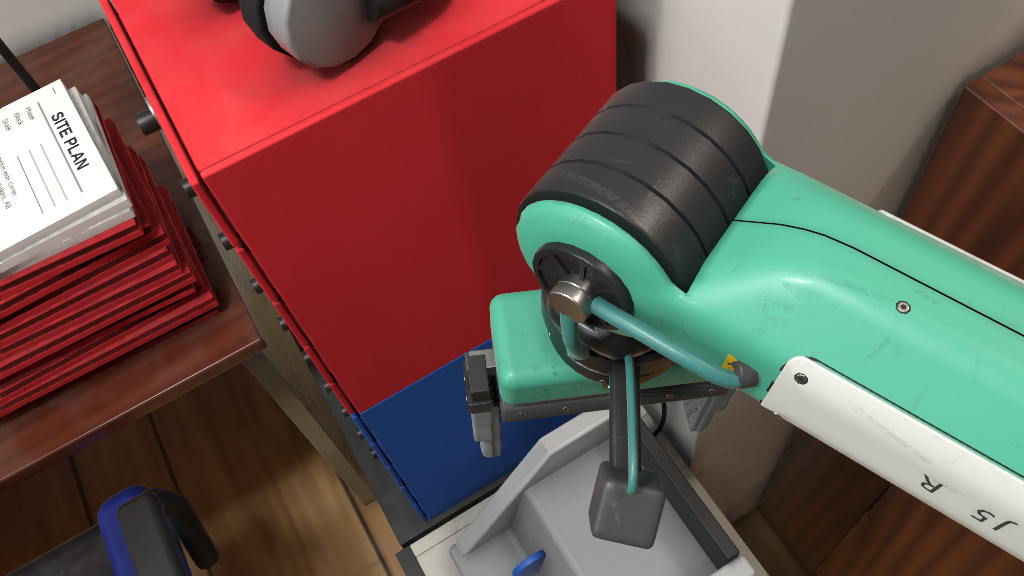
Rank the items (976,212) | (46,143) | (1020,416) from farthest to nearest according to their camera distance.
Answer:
(46,143)
(976,212)
(1020,416)

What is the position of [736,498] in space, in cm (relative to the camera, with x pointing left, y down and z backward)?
(-39.2, 36.7, -149.4)

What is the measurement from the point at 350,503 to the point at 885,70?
1.434 meters

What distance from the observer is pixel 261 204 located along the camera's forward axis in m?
0.541

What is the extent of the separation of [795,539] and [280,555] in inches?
39.35

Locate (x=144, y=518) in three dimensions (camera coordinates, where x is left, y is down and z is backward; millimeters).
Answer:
(436, 273, -1015)

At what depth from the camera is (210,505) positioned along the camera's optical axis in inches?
70.55

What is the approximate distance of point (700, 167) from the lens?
0.922 ft

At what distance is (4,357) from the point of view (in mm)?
956

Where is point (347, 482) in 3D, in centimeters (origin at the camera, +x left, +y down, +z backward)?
(31.3, 37.0, -162.7)

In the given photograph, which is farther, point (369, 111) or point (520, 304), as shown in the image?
point (369, 111)

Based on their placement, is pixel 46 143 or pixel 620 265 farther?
pixel 46 143

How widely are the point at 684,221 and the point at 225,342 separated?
0.894 m

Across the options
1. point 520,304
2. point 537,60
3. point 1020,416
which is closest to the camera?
point 1020,416

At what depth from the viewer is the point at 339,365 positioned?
2.384ft

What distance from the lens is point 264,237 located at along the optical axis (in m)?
0.565

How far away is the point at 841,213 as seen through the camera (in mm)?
268

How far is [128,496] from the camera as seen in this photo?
1206 mm

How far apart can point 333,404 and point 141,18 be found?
72.5 cm

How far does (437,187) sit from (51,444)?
0.683 metres

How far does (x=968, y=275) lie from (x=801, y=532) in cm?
139.0

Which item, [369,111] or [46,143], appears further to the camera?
[46,143]

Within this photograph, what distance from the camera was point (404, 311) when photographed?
0.718 m
